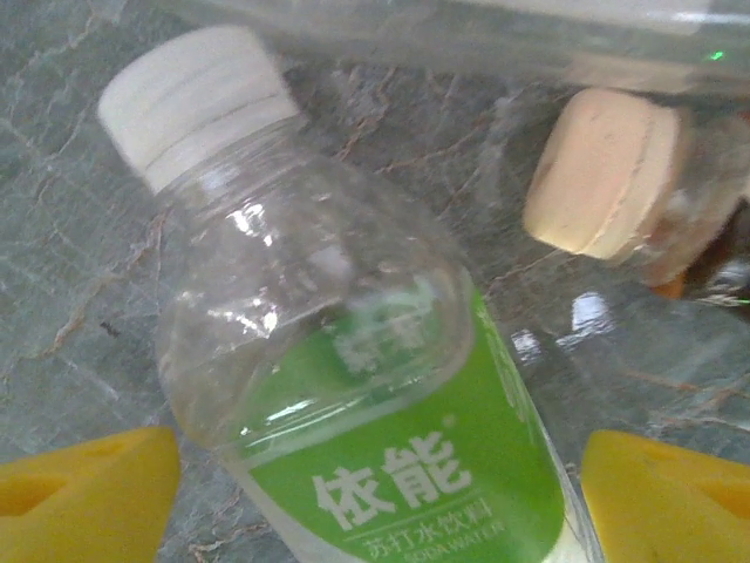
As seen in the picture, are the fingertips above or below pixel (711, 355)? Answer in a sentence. The fingertips appear below pixel (711, 355) in the picture.
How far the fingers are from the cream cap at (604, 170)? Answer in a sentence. Measured at the fingertips, my distance to the cream cap at (604, 170) is 6.8 cm.
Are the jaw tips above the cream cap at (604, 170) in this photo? No.
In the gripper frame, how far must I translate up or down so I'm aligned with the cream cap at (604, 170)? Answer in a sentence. The up/down offset of the cream cap at (604, 170) from the tool axis, in the gripper's own frame, is 5.4 cm up.
